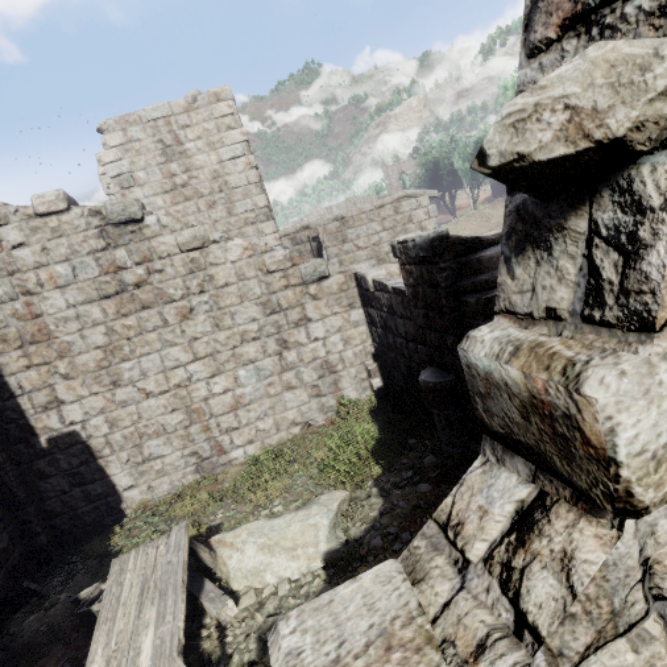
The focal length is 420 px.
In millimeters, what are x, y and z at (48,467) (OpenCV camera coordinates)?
(-6257, 2944, 9321)

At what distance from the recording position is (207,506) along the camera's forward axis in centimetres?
861

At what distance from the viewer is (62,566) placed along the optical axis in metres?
8.60

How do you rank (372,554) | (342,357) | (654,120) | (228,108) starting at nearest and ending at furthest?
1. (654,120)
2. (372,554)
3. (342,357)
4. (228,108)

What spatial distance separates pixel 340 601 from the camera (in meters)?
1.76

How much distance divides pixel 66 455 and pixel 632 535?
1079 centimetres

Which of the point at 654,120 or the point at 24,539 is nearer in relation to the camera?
the point at 654,120

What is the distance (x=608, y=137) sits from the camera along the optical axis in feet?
4.03

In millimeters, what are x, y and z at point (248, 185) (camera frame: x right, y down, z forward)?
(-2757, -4834, 13959)

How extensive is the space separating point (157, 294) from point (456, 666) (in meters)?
9.34

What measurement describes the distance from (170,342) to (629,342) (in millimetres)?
9514

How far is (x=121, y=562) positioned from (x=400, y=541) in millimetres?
4244

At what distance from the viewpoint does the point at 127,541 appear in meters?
8.74

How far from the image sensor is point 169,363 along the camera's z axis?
9.65 metres

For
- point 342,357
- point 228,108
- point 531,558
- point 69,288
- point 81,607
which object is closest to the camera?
point 531,558

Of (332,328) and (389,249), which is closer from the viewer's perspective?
(332,328)

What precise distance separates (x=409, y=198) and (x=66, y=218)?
11.0m

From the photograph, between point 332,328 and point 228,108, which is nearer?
point 332,328

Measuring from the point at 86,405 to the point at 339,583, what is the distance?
22.7ft

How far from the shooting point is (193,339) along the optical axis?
9.72 m

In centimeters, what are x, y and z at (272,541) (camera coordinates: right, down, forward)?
(-93, 318, 640)

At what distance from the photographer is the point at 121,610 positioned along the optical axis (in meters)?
5.66

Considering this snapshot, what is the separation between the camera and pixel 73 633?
21.6 feet
